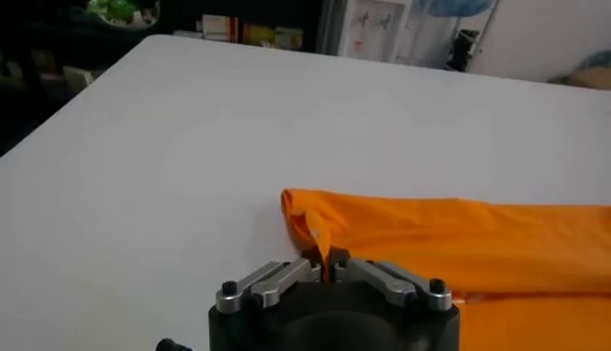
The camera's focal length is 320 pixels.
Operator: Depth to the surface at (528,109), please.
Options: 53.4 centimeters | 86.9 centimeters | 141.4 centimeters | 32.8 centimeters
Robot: 53.4 centimeters
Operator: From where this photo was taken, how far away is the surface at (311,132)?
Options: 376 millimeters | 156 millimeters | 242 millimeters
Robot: 376 millimeters
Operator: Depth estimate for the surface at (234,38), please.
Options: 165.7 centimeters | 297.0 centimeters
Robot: 165.7 centimeters
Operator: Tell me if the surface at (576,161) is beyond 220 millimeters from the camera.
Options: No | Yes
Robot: Yes
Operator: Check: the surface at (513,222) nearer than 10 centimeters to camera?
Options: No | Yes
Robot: No
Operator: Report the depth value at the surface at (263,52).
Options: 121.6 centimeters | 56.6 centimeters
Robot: 56.6 centimeters
